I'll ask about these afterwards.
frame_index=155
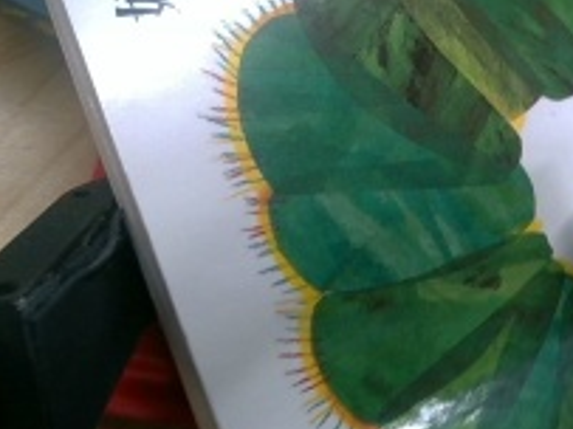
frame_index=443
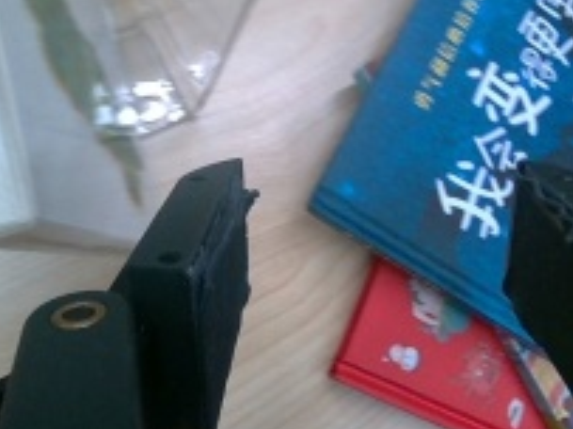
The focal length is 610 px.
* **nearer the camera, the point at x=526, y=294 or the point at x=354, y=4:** The point at x=526, y=294
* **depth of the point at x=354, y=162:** 247 millimeters
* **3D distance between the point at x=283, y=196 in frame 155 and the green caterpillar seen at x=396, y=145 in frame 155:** 17 millimeters
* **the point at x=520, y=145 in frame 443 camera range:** 269 millimeters
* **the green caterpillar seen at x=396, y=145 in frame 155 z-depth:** 78 millimeters
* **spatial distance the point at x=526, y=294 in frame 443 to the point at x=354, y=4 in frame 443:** 226 millimeters
